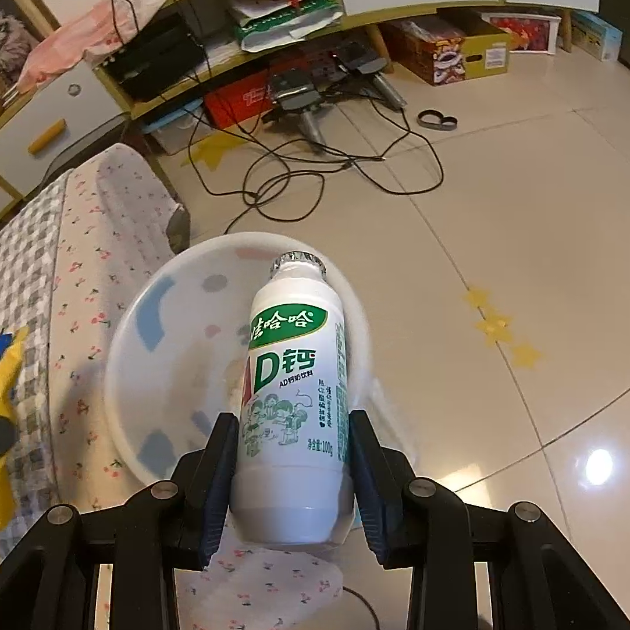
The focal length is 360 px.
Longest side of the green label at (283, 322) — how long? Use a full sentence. The actual length of the green label at (283, 322) is close to 2.7 cm.
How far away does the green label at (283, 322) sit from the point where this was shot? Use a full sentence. The scene depth at the green label at (283, 322) is 12.2 cm.
